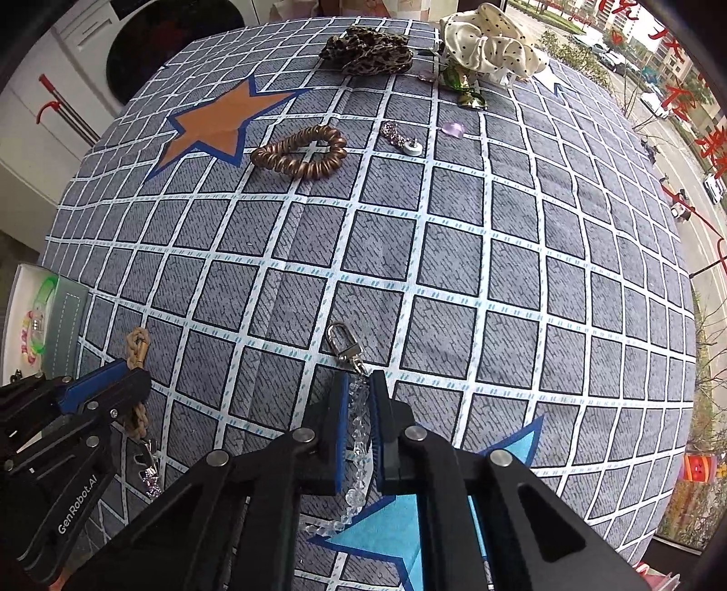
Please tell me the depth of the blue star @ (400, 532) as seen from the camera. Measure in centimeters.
10.9 centimeters.

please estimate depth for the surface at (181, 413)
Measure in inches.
5.1 inches.

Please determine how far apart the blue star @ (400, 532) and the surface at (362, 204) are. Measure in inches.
7.1 inches.

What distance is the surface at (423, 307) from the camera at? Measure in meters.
0.137 meters.

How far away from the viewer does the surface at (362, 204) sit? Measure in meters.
0.153 meters.

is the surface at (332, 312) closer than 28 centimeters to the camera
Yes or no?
Yes.

